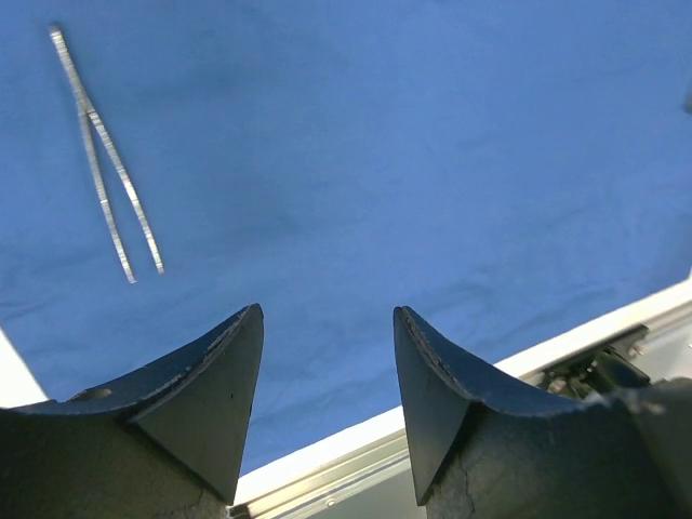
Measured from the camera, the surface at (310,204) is 0.287 m away.
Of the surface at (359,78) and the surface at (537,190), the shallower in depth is the surface at (359,78).
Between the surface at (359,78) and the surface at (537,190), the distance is 0.206 m.
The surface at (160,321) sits 0.279 m from the camera.
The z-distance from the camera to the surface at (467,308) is 0.414 m.
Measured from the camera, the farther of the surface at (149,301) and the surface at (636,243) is the surface at (636,243).
